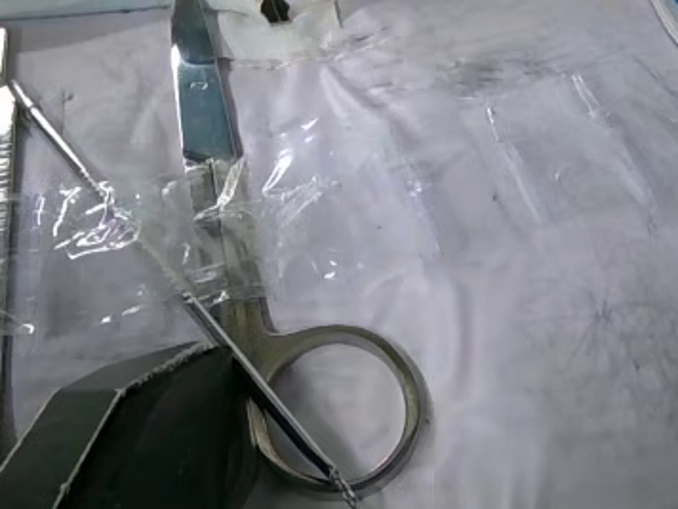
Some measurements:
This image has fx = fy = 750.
Range to the spot at (x=498, y=18) (millimeters)?
=> 157 mm
When you look at this photo, can you tell me which of the two, the spot at (x=328, y=473) or the spot at (x=463, y=23), is positioned farther away from the camera that took it?
=> the spot at (x=463, y=23)
At what distance from the camera does the spot at (x=543, y=447) appear (millimeters)?
=> 95 mm
how far away is the spot at (x=509, y=203) from the camera in this shot
Give it in millimeters.
=> 122 mm
Please tell me the depth of the spot at (x=416, y=231) as seen from the camera. Give it in millimeters.
=> 120 mm
Estimate the distance between the camera and the spot at (x=465, y=305). Give it in millimeters.
=> 110 mm
Roughly how far is the spot at (x=328, y=473) from the spot at (x=463, y=23) in the actual scene (millimeters)?
=> 101 mm
How far is the spot at (x=416, y=231) to the spot at (x=465, y=305) (millimeters)?
=> 16 mm
